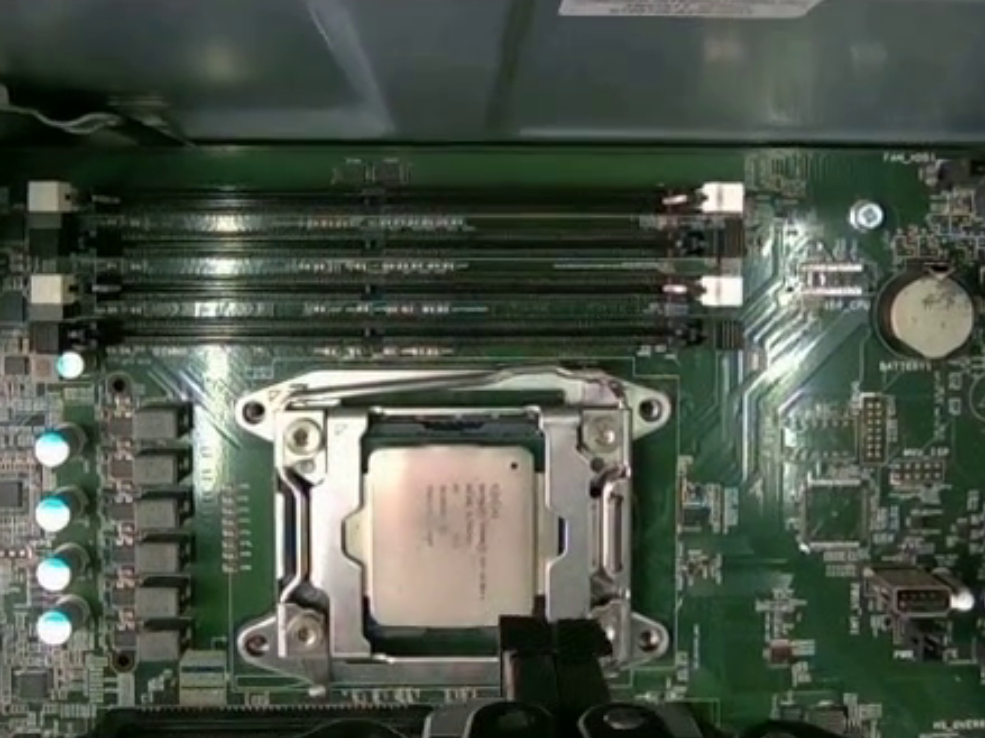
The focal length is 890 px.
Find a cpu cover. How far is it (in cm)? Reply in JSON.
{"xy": [321, 539], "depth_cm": 20.5}
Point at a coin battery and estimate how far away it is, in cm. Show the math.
Pixel: (930, 315)
Edges: (875, 299), (974, 326)
Span in the image = √((974 − 875)² + (326 − 299)²) = 103 px
Physical span ≈ 2.4 cm
Distance = focal length × physical span / span in the image = 890 × 2.4 / 103 = 20.7 cm
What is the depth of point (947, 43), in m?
0.121
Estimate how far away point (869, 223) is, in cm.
21.2
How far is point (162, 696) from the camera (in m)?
0.211
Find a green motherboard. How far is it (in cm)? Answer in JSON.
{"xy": [824, 492], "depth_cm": 21.5}
